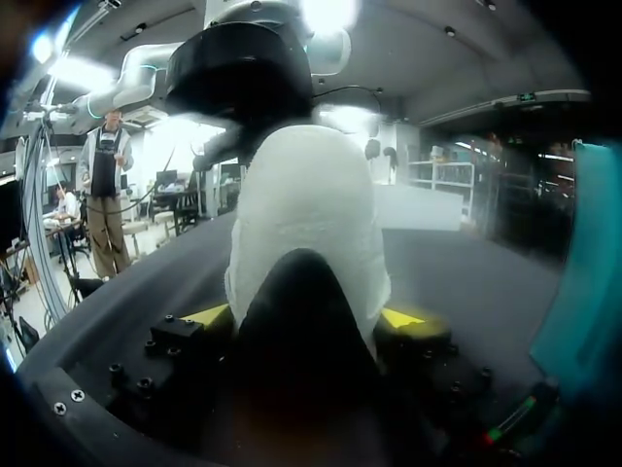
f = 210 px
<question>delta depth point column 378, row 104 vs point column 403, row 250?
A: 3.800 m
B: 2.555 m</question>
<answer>A</answer>
